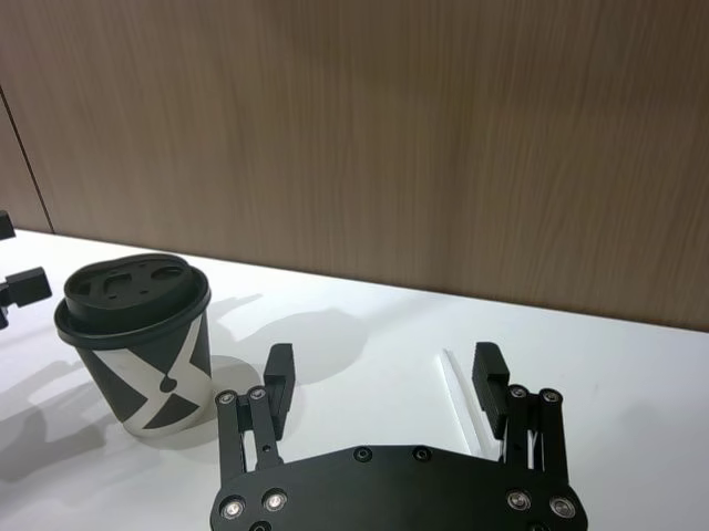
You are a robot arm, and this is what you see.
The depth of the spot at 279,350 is 16.8 cm.
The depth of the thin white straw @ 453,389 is 33.0 cm.
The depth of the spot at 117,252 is 55.3 cm.
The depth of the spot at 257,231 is 48.7 cm.
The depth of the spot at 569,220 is 37.2 cm.
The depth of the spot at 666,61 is 29.9 cm.
